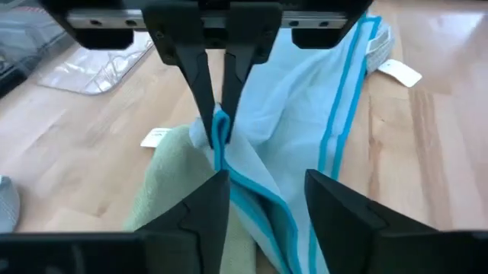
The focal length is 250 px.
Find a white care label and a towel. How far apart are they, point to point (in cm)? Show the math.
White care label: pixel (393, 68), depth ≈ 33.4 cm
Towel: pixel (300, 97), depth ≈ 31.0 cm
Offset in the image plane ≈ 14.1 cm
Depth offset = 33.4 − 31.0 = 2.4 cm
Total distance = √(offset in the image plane² + depth offset²) = √(14.1² + 2.4²) = 14.3 cm
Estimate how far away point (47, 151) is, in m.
0.278
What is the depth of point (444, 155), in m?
0.247
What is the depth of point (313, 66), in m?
0.341
